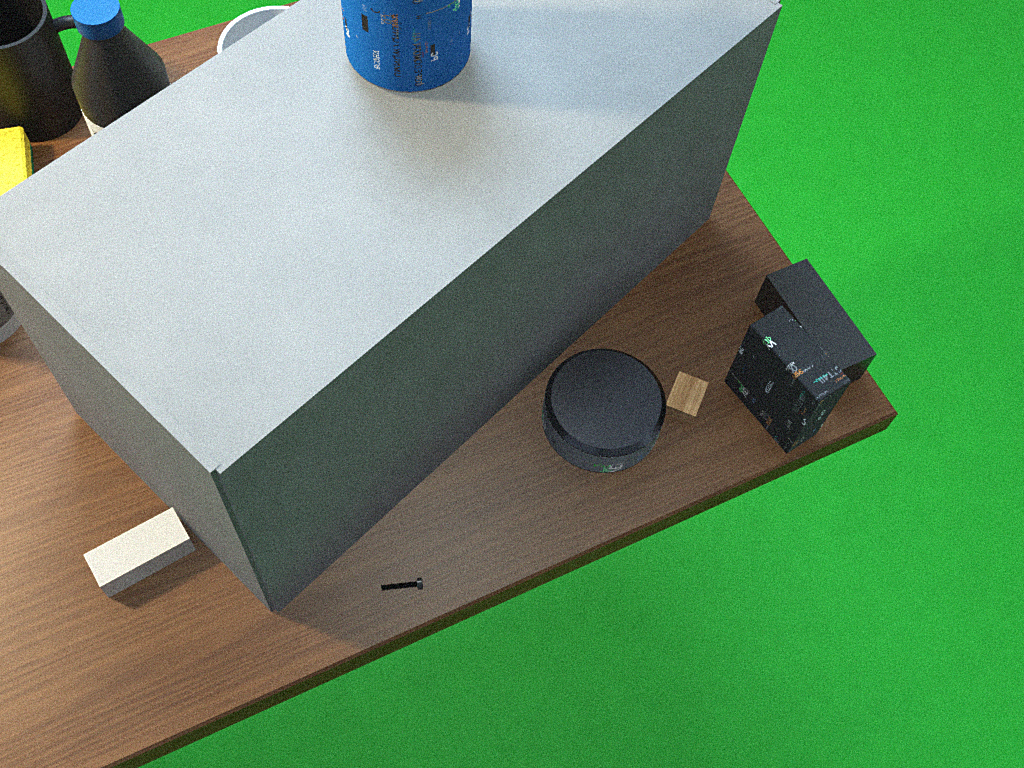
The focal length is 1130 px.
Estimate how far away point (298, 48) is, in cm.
67.2
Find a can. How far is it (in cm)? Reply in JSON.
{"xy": [603, 410], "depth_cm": 78.0}
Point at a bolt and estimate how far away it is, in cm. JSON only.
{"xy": [403, 585], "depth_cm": 74.3}
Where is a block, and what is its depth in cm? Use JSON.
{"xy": [817, 315], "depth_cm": 82.5}
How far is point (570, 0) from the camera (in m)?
0.704
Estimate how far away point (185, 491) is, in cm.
65.0
